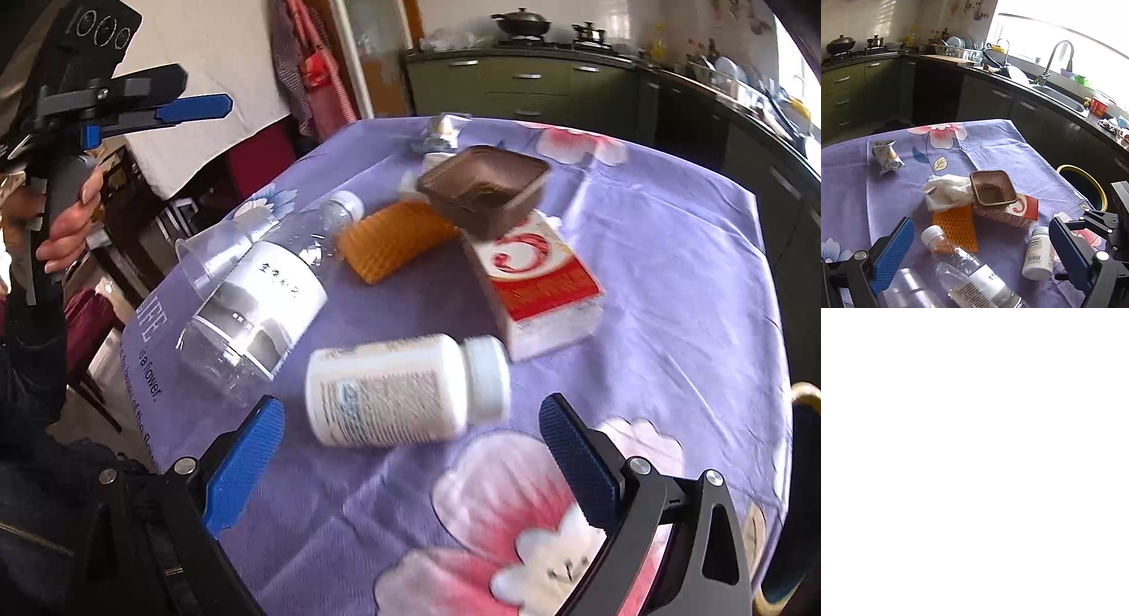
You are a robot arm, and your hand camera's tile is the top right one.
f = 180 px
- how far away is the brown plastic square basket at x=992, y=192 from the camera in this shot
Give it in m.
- approx. 0.309 metres
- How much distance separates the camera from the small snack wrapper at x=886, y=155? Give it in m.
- approx. 0.315 metres
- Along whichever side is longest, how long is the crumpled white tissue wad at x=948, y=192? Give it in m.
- approx. 0.081 metres
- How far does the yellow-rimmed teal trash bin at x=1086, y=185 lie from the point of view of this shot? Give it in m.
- approx. 0.607 metres
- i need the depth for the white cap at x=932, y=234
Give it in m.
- approx. 0.219 metres
